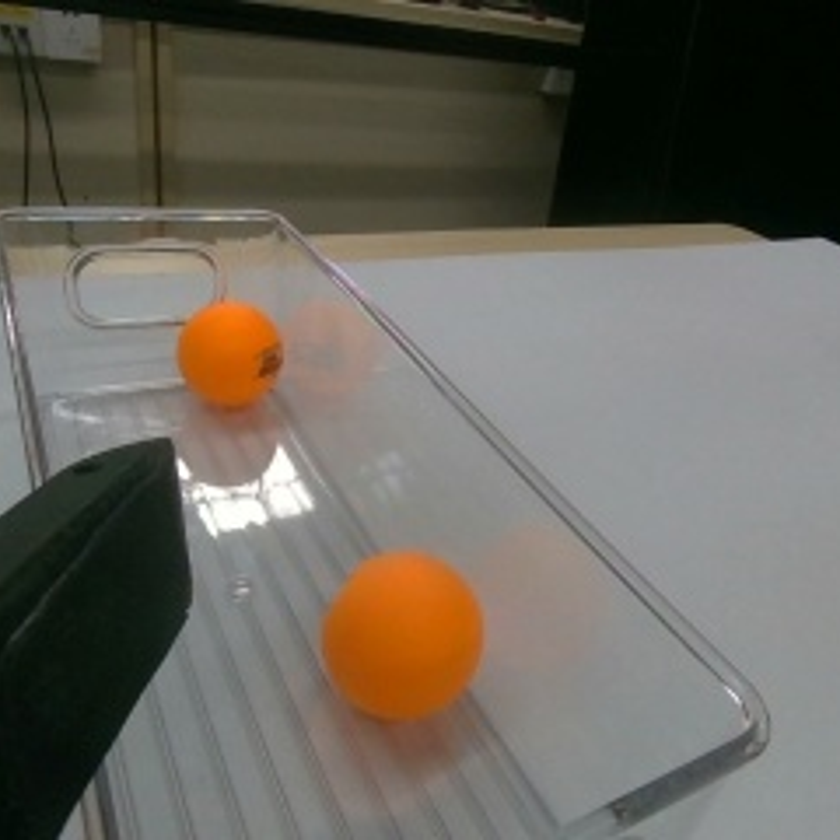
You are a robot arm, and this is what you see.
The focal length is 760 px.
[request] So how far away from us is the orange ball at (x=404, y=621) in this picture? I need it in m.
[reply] I'd say 0.178 m.
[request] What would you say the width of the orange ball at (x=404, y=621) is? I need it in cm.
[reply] I'd put it at 3.9 cm.
